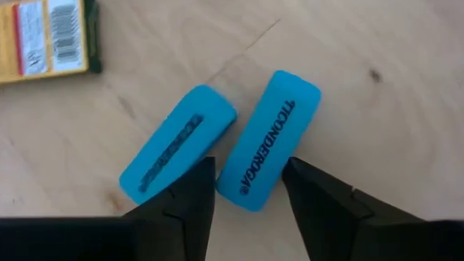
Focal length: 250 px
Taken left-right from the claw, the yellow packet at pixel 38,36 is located 8 centimeters to the left.
